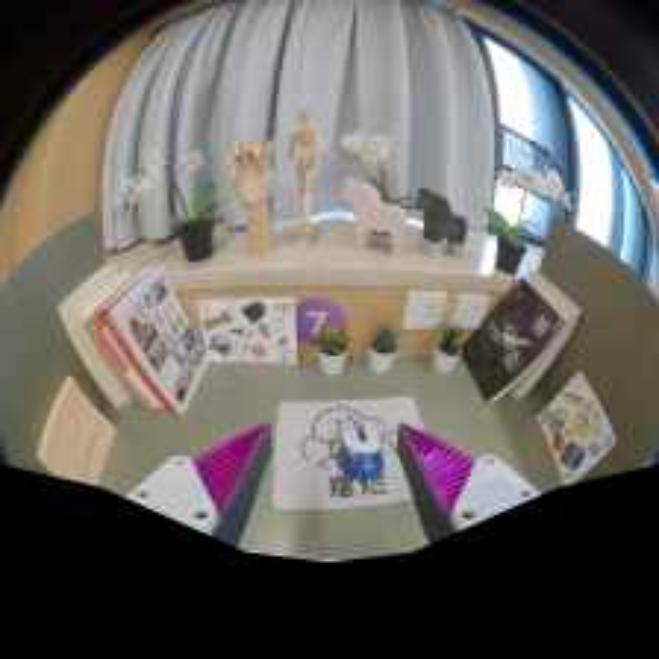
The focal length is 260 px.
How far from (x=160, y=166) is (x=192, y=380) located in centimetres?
44.0

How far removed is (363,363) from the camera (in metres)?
0.566

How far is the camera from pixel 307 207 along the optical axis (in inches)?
19.95

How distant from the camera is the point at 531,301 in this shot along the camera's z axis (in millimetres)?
420

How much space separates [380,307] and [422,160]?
554mm

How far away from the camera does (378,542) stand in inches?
10.18

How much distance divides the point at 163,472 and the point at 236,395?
420 mm

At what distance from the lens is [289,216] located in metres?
0.713

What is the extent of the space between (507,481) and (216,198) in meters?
0.920

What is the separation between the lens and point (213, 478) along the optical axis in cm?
8.9

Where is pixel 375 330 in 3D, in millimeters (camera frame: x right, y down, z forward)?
(96, 5, 546)

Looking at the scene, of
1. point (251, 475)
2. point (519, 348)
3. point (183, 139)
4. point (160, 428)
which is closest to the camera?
point (251, 475)

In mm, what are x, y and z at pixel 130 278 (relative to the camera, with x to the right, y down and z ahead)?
(-389, -99, 381)

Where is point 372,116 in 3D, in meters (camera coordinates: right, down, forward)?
(0.129, -0.651, 0.575)

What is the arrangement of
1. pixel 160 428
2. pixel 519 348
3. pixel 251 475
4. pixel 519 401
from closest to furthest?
1. pixel 251 475
2. pixel 160 428
3. pixel 519 348
4. pixel 519 401

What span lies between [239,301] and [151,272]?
195mm

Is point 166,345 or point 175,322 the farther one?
point 175,322

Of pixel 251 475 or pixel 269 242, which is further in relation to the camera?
pixel 269 242

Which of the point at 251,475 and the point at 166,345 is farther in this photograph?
the point at 166,345

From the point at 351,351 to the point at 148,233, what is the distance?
2.272ft

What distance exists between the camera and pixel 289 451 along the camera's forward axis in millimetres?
386

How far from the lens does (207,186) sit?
1.489ft

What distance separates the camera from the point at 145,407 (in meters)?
0.408
